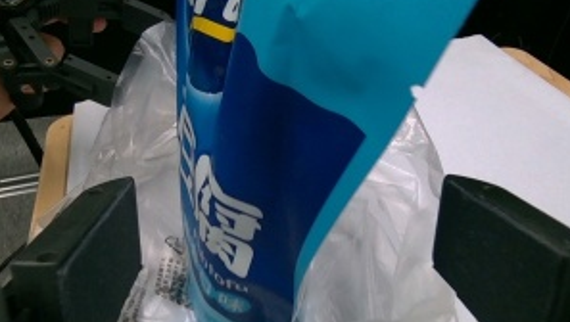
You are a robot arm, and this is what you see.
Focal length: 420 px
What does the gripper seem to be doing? It seems to be putting a blue packet into a clear plastic bag or taking it out, though a single photo doesn't show which.
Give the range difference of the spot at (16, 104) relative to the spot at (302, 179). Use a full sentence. The depth gap between the spot at (302, 179) and the farther spot at (16, 104) is 22.8 cm.
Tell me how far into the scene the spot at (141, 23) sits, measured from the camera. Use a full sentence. The estimated depth of the spot at (141, 23) from the camera is 30.4 cm.
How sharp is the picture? The picture is somewhat soft and grainy, but the main shapes are easy to make out.
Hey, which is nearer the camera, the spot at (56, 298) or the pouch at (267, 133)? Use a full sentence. Comparing the spot at (56, 298) with the pouch at (267, 133), the nearer to the camera is the spot at (56, 298).
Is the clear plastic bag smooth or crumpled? The clear plastic bag is crumpled.
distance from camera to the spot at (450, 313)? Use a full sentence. Along the camera's viewing axis, the spot at (450, 313) is 18.7 cm out.
